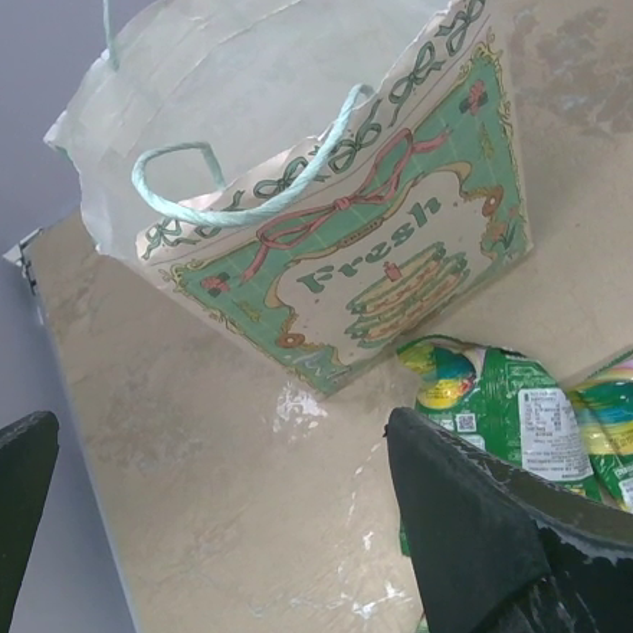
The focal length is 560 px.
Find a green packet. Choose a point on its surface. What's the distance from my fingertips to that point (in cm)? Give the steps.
Where the fingertips would meet: pixel (220, 421), depth ~ 14.8 cm
Green packet: pixel (492, 394), depth ~ 36.7 cm
Forward = object depth - fingertip depth = 36.7 - 14.8 = 21.9 cm
Right of the fingertips ~ 16.7 cm
Down from the fingertips ~ 2.0 cm
Total distance = sqrt(forward**2 + right**2 + down**2) = sqrt(21.9**2 + 16.7**2 + 2.0**2) = 27.6 cm
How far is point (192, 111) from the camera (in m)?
0.38
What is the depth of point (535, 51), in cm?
47.5
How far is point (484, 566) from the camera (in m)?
0.09
